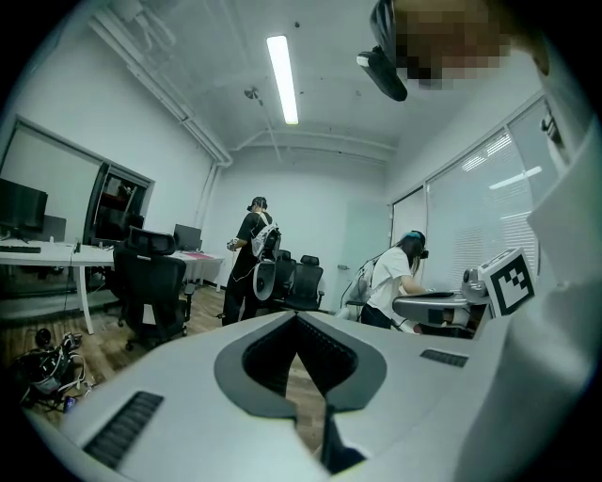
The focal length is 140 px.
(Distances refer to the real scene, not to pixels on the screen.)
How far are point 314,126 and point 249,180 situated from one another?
1.80 metres

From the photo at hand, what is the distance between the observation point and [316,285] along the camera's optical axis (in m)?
2.45

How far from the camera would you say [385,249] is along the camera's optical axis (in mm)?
2498

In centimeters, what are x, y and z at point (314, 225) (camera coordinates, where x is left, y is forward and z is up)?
(-31.1, 277.0, 32.5)

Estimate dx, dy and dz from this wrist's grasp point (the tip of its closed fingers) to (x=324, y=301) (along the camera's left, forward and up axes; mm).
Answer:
(-485, 2526, -1117)

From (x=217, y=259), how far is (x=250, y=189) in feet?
5.35

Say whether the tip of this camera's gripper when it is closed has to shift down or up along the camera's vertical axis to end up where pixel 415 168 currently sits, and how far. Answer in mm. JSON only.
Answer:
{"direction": "up", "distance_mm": 1221}

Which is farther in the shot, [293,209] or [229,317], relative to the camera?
[293,209]

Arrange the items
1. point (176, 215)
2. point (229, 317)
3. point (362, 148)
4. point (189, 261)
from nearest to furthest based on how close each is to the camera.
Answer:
point (229, 317) < point (189, 261) < point (176, 215) < point (362, 148)

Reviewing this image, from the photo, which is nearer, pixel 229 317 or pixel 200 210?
pixel 229 317

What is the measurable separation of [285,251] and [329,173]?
189.8 centimetres

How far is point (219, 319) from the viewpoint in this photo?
5.771ft

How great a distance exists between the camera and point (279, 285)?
2.54 meters

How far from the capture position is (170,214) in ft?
6.45

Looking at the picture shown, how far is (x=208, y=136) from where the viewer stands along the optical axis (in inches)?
75.11

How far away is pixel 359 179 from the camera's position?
276.9 centimetres

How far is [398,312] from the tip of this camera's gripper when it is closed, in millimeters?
139

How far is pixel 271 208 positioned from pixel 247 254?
5.316 ft

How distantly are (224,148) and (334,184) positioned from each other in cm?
240.2

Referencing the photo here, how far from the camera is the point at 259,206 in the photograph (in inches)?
64.55

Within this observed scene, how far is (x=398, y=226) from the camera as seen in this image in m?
2.20

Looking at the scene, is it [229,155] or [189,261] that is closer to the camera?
[189,261]

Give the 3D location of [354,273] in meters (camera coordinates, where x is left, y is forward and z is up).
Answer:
(-1.051, 2.566, -0.600)

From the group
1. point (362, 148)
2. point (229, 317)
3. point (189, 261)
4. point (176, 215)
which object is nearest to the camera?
point (229, 317)

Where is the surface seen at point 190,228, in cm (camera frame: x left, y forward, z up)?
(198.9, 223.9, 25.2)

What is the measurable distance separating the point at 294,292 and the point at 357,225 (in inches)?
68.52

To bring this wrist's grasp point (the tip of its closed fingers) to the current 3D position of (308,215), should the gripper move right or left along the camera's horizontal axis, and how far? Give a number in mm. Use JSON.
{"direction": "right", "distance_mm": 195}
